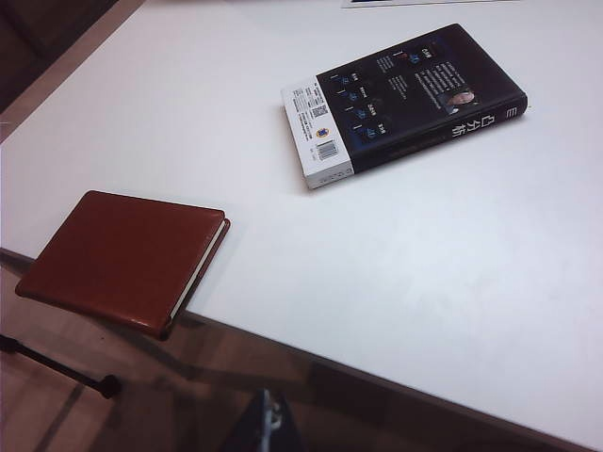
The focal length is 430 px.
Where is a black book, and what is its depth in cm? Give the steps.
Position in the image: (430, 89)
Edge pixels: (294, 137), (499, 66)
Size in the image = √((499 − 294)² + (137 − 66)²) = 217 px
Actual size ≈ 24.4 cm
Distance = focal length × actual size ÷ size in the image = 430 × 24.4 ÷ 217 = 48.4 cm
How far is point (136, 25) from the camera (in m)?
0.90
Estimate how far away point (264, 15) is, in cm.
76.4
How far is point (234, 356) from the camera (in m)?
1.24
